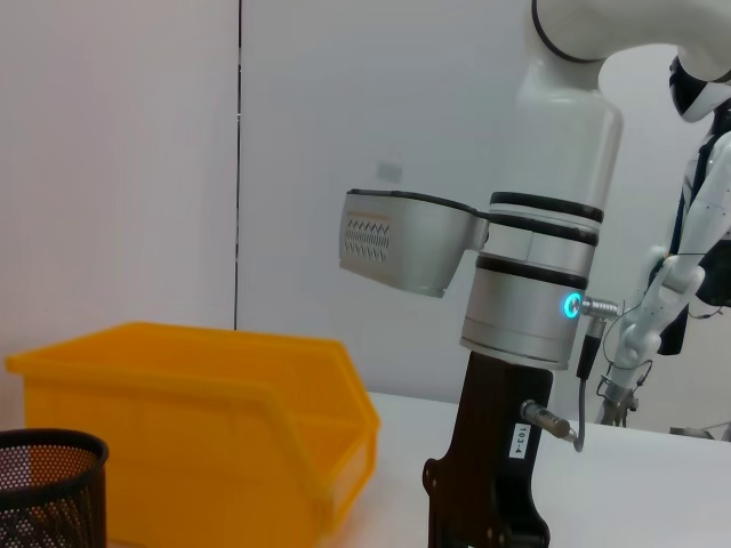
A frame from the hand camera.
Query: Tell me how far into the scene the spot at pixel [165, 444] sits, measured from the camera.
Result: Approximately 43.0 cm
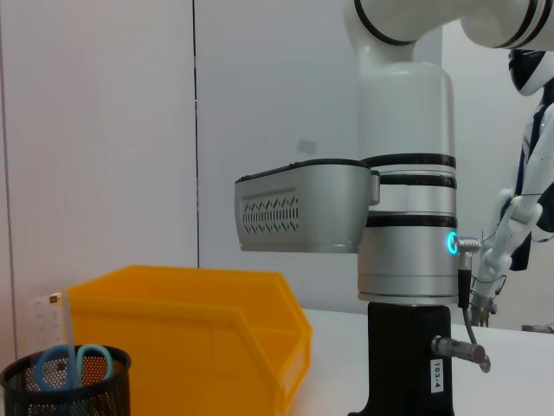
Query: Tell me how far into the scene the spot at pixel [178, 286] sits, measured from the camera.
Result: Approximately 58.7 cm
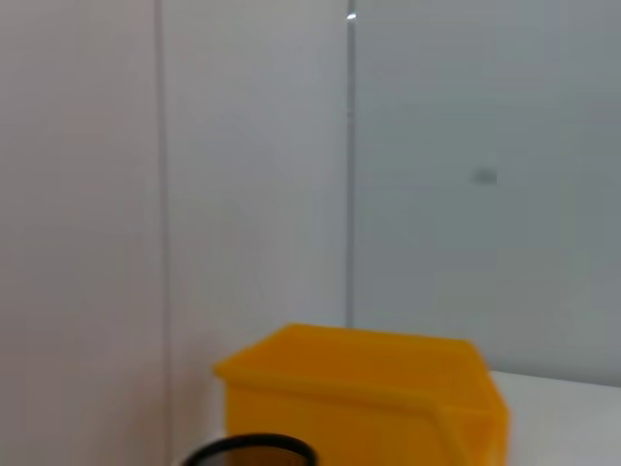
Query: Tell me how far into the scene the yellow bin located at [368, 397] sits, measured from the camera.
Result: Approximately 42.3 cm
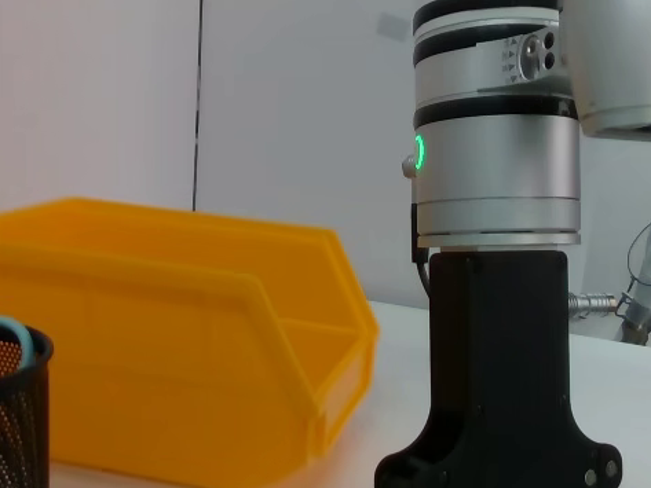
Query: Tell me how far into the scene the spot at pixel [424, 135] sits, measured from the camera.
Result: Approximately 25.3 cm
